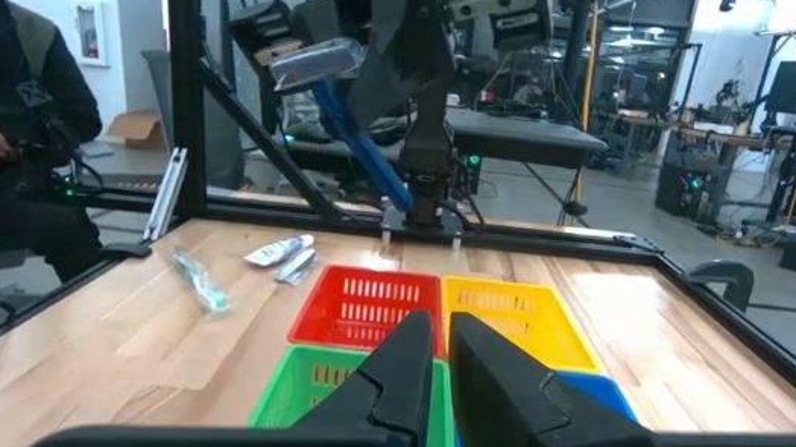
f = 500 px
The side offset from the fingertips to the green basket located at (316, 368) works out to 7.2 centimetres left.
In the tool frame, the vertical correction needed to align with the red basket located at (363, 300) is 16.8 centimetres down.
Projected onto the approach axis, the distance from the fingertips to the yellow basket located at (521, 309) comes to 34.1 centimetres.
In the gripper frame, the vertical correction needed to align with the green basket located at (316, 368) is 14.6 centimetres down.
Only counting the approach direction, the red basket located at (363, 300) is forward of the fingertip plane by 34.4 centimetres.
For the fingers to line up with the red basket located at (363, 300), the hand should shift 5.1 centimetres left.
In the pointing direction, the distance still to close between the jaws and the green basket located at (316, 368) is 19.5 centimetres.
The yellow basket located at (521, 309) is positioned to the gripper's right.
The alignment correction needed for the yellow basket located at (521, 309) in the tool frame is 10.5 centimetres right and 17.7 centimetres down.
